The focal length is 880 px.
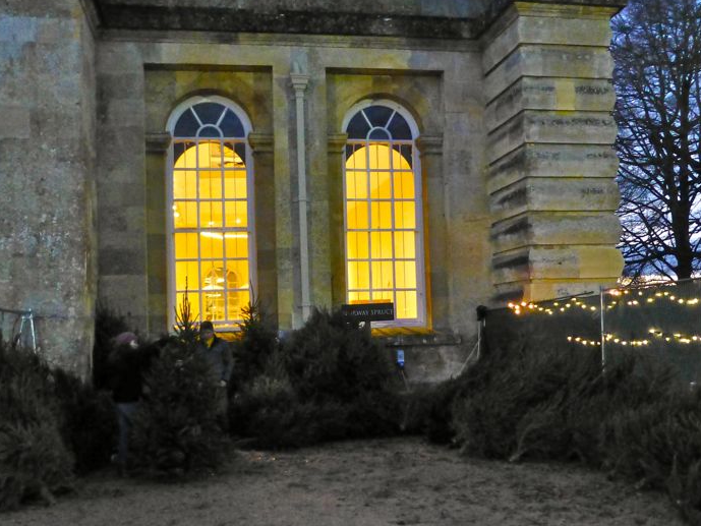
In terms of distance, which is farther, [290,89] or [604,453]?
[290,89]

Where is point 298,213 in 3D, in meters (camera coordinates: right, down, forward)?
(-0.79, -0.76, 13.41)

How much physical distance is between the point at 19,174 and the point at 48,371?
334 cm

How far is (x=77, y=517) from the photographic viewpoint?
22.0 feet

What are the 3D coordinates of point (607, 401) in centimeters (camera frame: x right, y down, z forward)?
(259, 140, 890)

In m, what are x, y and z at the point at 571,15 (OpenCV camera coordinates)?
(3.25, -3.64, 13.17)

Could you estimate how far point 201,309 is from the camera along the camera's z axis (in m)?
13.6

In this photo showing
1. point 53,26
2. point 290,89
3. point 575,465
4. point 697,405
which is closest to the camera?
point 697,405

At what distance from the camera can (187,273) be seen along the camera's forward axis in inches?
536

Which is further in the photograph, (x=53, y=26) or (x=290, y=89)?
(x=290, y=89)

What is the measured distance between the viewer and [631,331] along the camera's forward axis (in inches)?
375

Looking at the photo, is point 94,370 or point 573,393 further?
point 94,370

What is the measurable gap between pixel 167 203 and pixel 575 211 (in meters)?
6.12

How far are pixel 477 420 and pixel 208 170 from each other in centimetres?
653

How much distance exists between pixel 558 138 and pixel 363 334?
426 centimetres

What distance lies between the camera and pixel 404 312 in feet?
46.5

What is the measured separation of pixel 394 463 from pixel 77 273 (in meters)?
4.81

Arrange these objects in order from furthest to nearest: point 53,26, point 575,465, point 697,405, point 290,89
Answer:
point 290,89, point 53,26, point 575,465, point 697,405

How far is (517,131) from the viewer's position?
42.9ft

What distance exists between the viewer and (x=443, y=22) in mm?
13999

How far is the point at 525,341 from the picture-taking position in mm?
11643

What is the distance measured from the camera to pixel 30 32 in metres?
11.3

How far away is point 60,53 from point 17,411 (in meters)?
5.64
